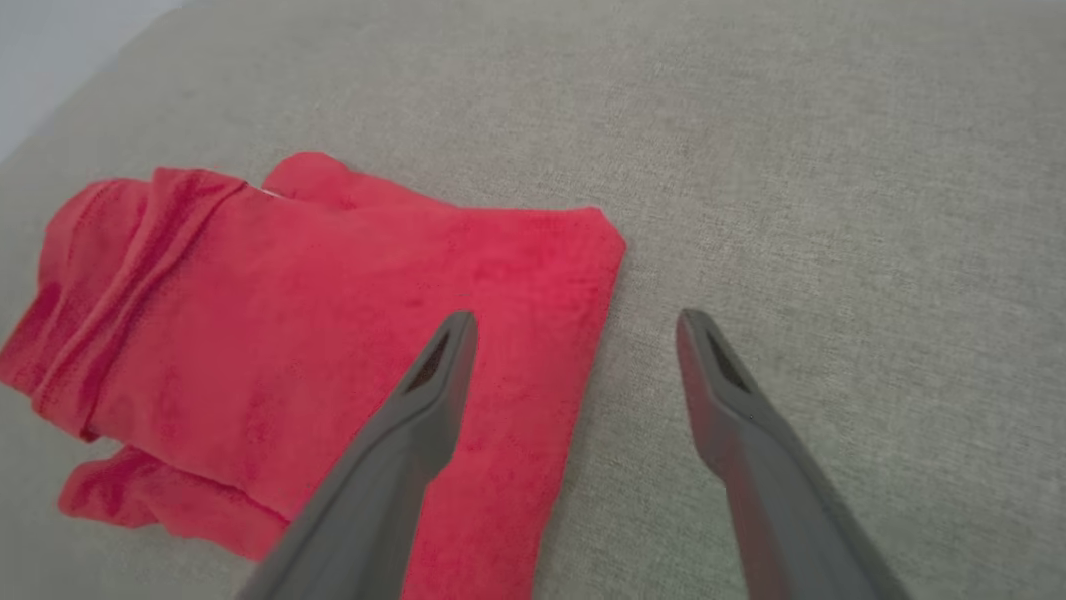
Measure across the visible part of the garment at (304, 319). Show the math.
True size ≈ 17.0 cm
Endpoints: (245, 557), (343, 165)
Size in the image = √((343 - 245)² + (557 - 165)²) = 404 px
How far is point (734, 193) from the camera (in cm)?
21.4
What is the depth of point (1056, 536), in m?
0.131
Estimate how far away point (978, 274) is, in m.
0.174
